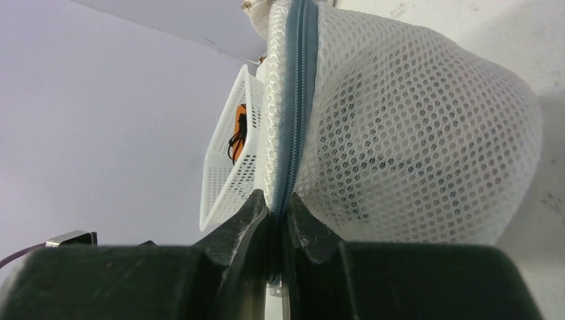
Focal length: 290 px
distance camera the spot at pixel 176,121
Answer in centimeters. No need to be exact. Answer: Its depth is about 85 cm.
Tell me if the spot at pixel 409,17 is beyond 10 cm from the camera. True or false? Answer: true
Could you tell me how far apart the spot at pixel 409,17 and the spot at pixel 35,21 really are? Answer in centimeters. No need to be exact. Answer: ~89 cm
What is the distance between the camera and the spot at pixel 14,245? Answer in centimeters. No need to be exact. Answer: Estimated at 65 cm.
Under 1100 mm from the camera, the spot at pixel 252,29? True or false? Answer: true
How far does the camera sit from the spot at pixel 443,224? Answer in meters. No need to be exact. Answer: Maybe 0.14 m.
